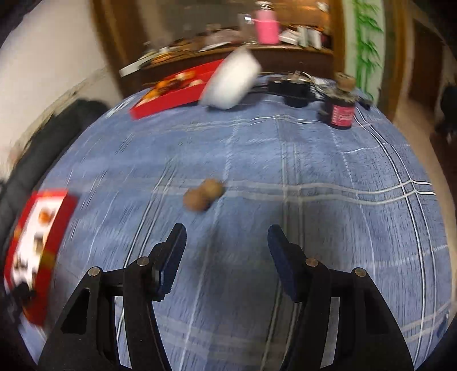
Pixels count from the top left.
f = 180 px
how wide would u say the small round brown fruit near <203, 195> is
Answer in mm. Approx. 26 mm.
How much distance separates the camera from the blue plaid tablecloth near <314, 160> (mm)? Approx. 190 mm.
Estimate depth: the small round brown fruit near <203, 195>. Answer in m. Approx. 0.171 m.
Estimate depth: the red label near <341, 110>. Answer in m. Approx. 0.209 m.
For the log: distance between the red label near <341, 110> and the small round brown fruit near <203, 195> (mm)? Approx. 239 mm.
